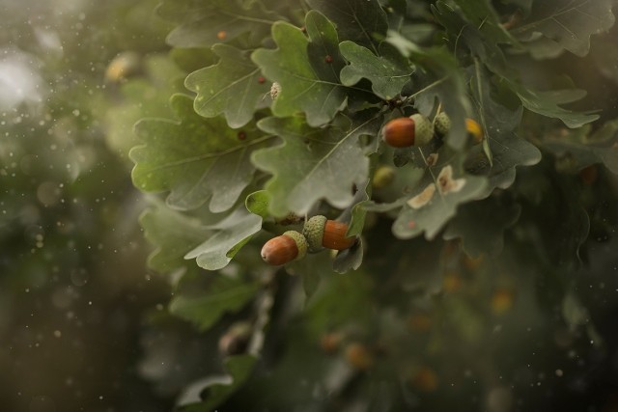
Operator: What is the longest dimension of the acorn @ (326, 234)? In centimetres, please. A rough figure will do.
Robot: 3 centimeters
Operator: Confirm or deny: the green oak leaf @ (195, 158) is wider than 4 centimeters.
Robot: yes
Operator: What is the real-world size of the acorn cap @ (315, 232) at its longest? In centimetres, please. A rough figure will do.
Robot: 2 centimeters
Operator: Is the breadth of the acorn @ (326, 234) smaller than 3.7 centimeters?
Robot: yes
